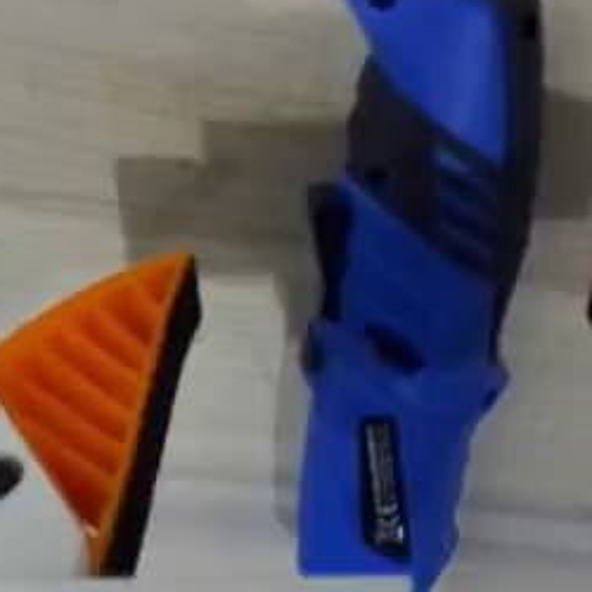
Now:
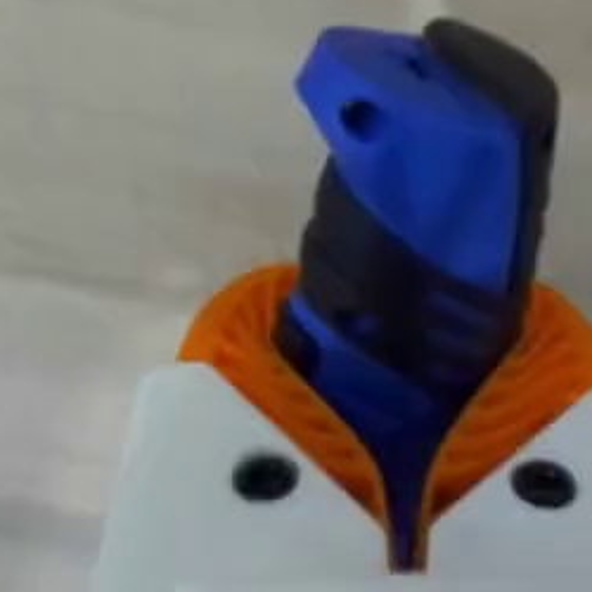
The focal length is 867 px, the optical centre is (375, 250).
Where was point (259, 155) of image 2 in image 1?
[178, 28]
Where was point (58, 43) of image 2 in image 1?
out of view
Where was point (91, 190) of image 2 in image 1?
out of view
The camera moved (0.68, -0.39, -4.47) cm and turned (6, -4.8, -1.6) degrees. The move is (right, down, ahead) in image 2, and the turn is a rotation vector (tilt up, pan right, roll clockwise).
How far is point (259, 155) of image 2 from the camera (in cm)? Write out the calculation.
Match in image 1: (178, 28)
Lens distortion: small
Without the rotation = (178, 28) rotated by (-6, 4.8, 1.6) degrees = (261, 121)
Parallax in y = 121 − 155 = -34 px
Pixels from centre = 121 − 250 = -129 px
Depth = (focal length × move down − pixels from centre × move ahead) ÷ parallax = (867 × (-0.39) − (-129) × (-4.47)) ÷ (-34) = (-338.13 − 576.63) ÷ (-34) = -914.76 ÷ (-34) = 26.9 cm
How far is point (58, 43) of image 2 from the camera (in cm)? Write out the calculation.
Match in image 1: out of view, so can't triangulate
Estimated depth ≈ 25.8 cm
